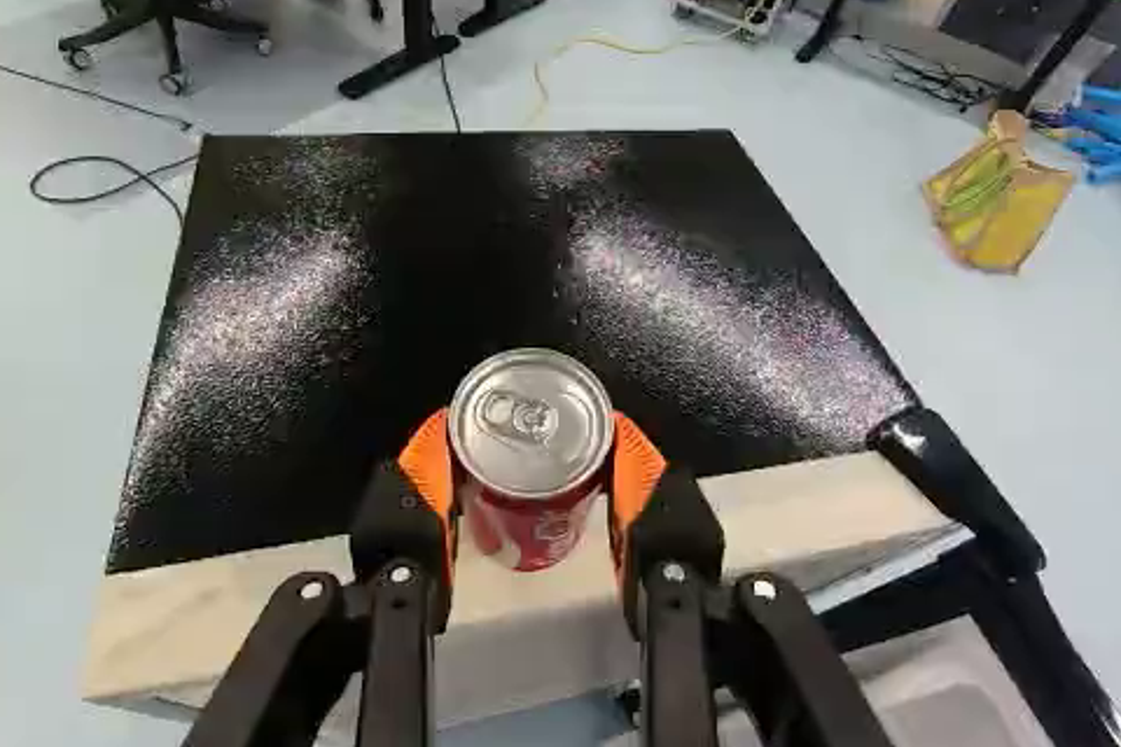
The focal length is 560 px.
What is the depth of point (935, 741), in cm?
33.4
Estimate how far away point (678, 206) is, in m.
0.465
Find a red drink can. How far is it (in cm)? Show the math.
Position in the image: (528, 416)
Endpoints: (449, 435), (599, 479)
Size in the image = √((599 − 449)² + (479 − 435)²) = 156 px
Physical size ≈ 5.0 cm
Distance from the camera = focal length × physical size ÷ size in the image = 560 × 5.0 ÷ 156 = 17.9 cm
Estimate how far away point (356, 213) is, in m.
0.414
